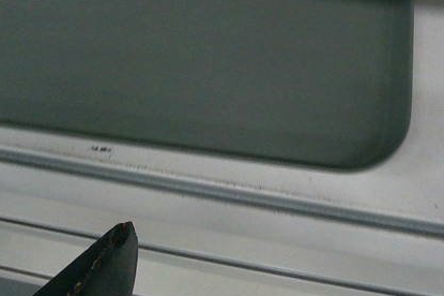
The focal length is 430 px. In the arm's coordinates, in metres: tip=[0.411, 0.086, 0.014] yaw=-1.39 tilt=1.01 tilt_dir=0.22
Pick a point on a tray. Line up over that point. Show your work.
Tray: pixel (160, 35)
Going straight down, the gripper lands at: (298, 292)
Gap right in the picture ≈ -0.079 m
Gap up in the picture ≈ 0.146 m
Picture right, in the arm's axes = (cos(yaw), sin(yaw)) = (cos(-1.39), sin(-1.39)) = (0.180, -0.984)
Picture up, in the arm's axes = (-sin(yaw), cos(yaw)) = (0.984, 0.180)
Move = gap right * picture right + gap up * picture up = -0.079 * (0.180, -0.984) + 0.146 * (0.984, 0.180) = (0.129, 0.104) m
Target = tip + move = (0.411, 0.086) + (0.129, 0.104) = (0.540, 0.190) m
Length of the move = sqrt(0.129^2 + 0.104^2) = 0.166 m
Lined up before the move (within 0.02 m)? 0.166 >= 0.02, so no
